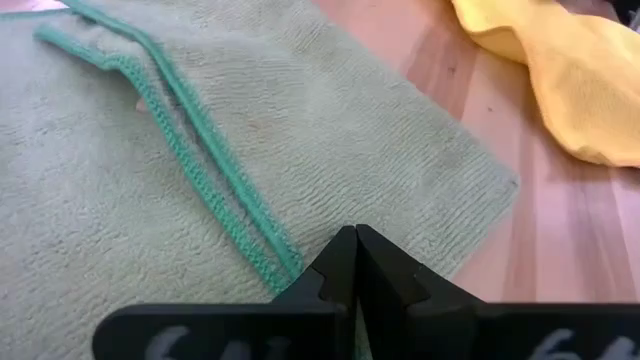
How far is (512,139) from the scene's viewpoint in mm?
180

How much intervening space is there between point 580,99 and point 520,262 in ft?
0.437

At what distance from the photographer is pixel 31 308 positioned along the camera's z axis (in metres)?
0.085

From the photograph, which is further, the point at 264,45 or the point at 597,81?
the point at 597,81

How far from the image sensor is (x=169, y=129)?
121 mm

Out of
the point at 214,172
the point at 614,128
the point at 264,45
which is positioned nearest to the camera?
the point at 214,172

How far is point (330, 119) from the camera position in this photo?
0.490 ft

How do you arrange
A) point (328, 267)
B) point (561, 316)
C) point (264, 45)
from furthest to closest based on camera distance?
point (264, 45)
point (328, 267)
point (561, 316)

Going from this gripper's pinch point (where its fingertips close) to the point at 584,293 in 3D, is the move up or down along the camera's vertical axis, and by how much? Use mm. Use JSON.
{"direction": "down", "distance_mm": 25}

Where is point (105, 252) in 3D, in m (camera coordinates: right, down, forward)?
(-0.066, 0.021, 0.097)

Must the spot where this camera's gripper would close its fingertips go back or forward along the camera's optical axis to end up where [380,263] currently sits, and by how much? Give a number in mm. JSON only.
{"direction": "back", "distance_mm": 34}

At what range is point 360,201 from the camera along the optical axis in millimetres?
128

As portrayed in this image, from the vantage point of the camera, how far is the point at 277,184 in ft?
0.400

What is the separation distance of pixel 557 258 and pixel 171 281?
15.1cm

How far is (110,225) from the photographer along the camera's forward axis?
10.2 centimetres

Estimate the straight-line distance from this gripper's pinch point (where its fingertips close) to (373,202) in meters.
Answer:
0.025

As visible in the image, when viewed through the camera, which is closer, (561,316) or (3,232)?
(561,316)

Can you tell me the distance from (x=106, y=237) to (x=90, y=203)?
1.4 cm

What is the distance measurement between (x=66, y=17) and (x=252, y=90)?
0.093 metres

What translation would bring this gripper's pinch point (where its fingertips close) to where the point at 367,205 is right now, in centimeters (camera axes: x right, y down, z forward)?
(0.7, -1.0, 1.8)

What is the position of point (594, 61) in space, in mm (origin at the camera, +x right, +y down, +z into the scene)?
(180, -81, 212)

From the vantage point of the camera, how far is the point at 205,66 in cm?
13.9

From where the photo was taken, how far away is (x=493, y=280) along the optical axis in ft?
0.404

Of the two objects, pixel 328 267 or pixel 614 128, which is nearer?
pixel 328 267

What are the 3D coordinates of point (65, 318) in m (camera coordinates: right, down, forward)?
(-0.069, 0.036, 0.085)

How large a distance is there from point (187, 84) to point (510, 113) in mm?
181

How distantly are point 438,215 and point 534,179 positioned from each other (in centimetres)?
6.9
